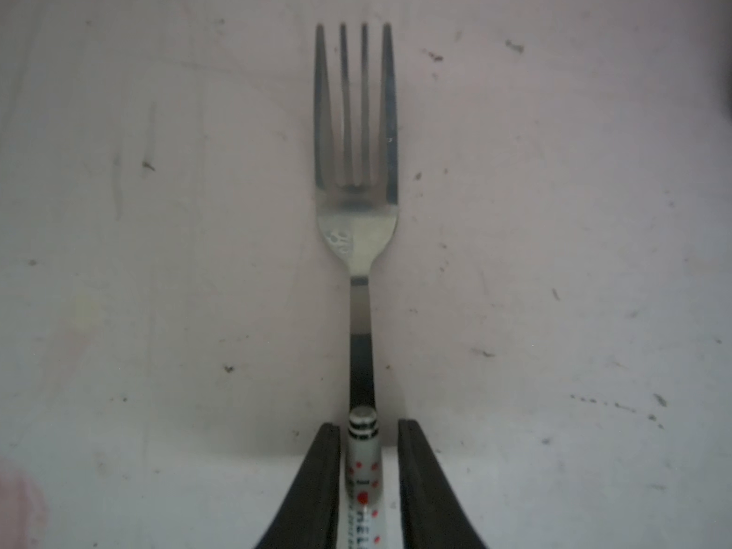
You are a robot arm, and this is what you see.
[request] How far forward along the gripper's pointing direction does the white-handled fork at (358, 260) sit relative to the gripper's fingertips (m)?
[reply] 0.020 m.
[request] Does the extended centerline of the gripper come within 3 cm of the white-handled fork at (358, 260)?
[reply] No.
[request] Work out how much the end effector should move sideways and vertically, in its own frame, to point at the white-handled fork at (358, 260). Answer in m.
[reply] 0.004 m to the left, 0.047 m up.
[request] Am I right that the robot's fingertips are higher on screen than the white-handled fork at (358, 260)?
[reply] No.
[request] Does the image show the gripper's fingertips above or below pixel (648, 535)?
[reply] Above.
